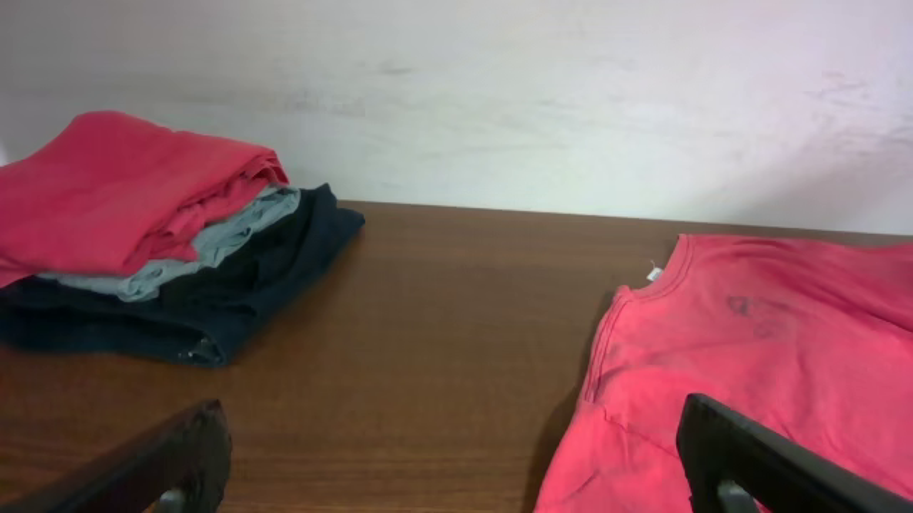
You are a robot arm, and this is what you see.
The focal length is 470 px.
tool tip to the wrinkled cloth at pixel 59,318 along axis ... 21.6 cm
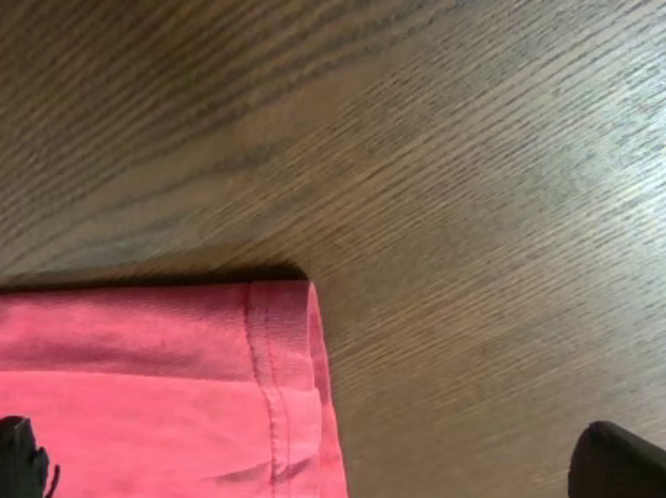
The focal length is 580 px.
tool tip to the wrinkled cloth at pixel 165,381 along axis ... 9.1 cm
